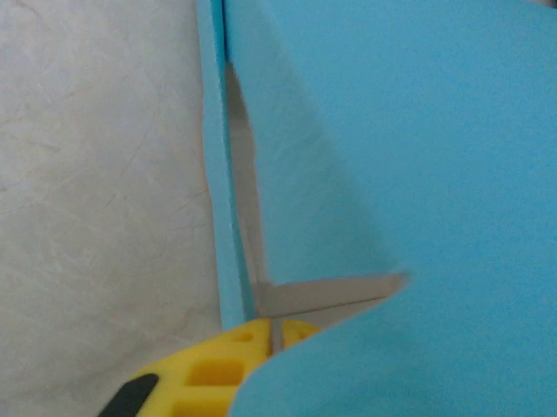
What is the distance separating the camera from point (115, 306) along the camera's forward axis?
106 millimetres

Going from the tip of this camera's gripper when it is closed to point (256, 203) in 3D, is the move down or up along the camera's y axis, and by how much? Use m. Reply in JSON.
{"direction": "up", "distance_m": 0.037}

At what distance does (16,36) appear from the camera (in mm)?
108

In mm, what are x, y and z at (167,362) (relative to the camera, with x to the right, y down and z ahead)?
(-21, 31, 68)

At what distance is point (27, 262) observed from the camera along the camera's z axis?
99 mm

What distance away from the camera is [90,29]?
4.58 inches

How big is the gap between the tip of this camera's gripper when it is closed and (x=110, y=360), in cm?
5.3

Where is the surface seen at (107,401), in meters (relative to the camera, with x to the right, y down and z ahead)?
(-0.050, 0.058, 0.101)

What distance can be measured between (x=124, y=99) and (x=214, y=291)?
73 mm

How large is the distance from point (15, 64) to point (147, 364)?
4.06 inches

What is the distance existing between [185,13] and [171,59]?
2.1 centimetres

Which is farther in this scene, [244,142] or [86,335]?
[244,142]

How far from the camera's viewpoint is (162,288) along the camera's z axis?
112 millimetres

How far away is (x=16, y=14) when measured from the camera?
109mm

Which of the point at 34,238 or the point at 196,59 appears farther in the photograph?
the point at 196,59

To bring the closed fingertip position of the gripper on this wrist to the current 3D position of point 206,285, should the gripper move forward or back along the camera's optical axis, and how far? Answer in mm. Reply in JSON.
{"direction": "forward", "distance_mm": 24}

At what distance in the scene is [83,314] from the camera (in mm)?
102

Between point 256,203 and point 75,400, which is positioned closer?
point 75,400

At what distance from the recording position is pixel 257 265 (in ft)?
0.408

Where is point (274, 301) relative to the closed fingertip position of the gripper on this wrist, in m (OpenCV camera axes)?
(0.000, -0.004, 0.023)

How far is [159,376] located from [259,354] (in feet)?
0.065

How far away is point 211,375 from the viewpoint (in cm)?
7.3

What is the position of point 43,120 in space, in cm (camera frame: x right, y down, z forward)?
(-7.3, -2.8, 10.7)

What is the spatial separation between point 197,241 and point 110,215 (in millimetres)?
29

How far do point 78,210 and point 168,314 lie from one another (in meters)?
0.043
